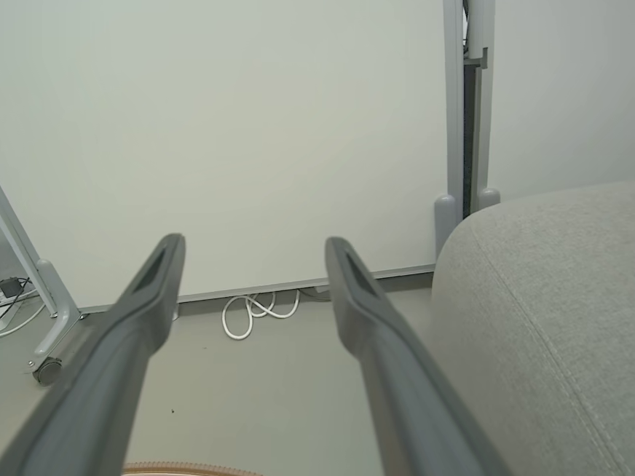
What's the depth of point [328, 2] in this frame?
58.3 cm.
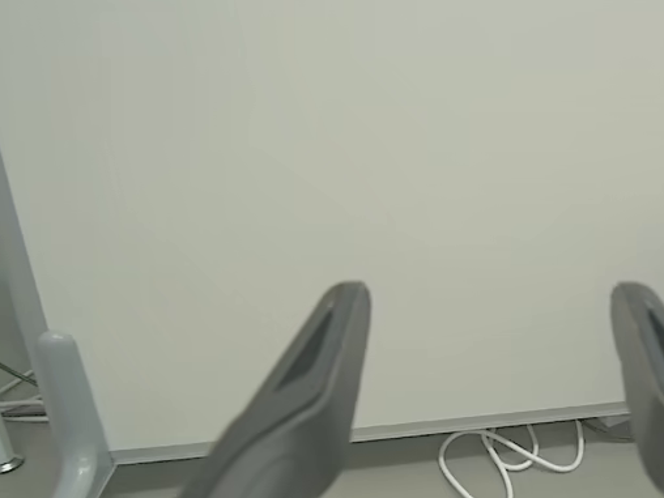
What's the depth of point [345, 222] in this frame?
72.8 cm.
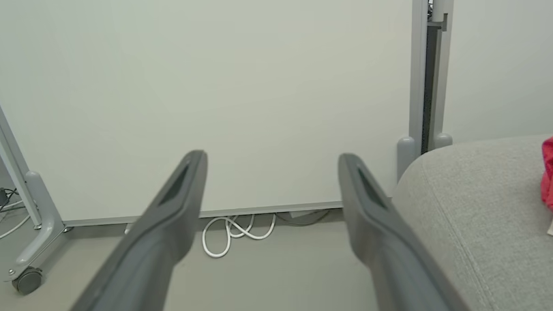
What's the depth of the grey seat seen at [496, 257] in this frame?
29.8 cm.
